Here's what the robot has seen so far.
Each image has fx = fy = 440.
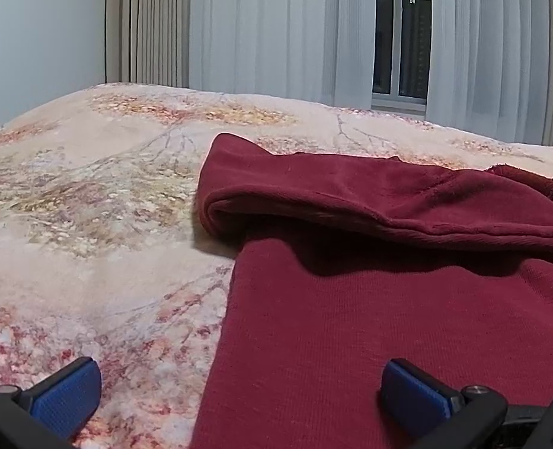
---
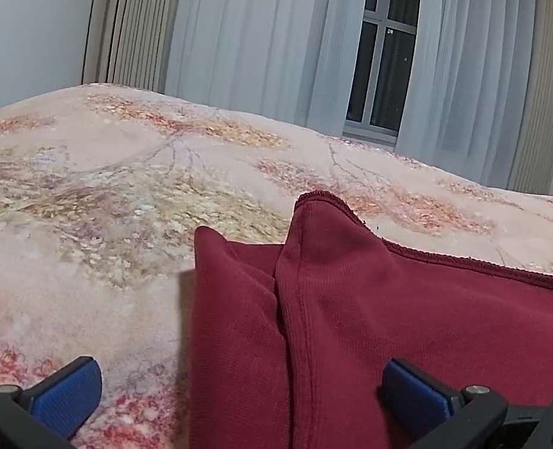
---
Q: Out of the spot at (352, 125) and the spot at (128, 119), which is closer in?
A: The spot at (128, 119)
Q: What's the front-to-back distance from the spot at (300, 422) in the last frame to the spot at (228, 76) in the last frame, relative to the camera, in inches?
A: 96.7 inches
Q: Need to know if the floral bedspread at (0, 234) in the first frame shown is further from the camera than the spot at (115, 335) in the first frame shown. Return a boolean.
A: True
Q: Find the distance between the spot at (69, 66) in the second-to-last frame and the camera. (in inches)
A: 82.2 inches
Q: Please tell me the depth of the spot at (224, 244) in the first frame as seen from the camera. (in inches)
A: 8.9 inches
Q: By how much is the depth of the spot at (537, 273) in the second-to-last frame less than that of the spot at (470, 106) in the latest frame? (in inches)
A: 96.3 inches
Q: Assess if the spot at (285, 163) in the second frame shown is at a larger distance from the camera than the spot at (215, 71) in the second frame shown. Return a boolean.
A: False
